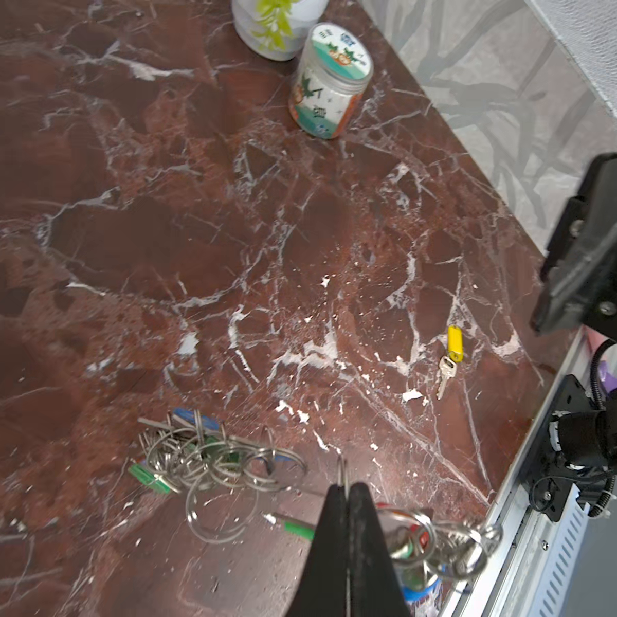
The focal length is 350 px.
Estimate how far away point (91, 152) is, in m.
0.330
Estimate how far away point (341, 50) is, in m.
0.411
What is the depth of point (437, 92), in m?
0.676
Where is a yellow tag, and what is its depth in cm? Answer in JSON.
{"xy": [455, 339], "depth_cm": 46.0}
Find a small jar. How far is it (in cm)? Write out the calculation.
Pixel: (335, 69)
Endpoints: (297, 69), (362, 95)
Size in the image = √((362 - 297)² + (95 - 69)²) = 70 px
Real size ≈ 8.1 cm
Distance from the camera = focal length · real size / size in the image = 350 · 8.1 / 70 = 40.5 cm
